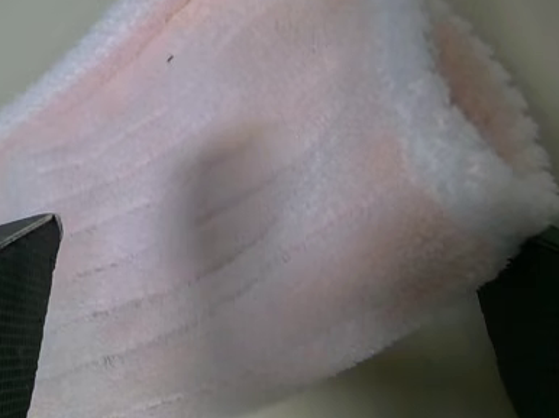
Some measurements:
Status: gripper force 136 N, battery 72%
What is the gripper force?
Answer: The gripper force is 136 N.
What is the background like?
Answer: Plain, pale greyish-beige surface
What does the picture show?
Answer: A fluffy pale pink and white cloth, seen up close between dark gripper fingers, over a plain pale surface.
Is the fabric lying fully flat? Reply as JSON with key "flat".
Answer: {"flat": false}
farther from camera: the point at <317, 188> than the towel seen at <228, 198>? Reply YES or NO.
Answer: NO
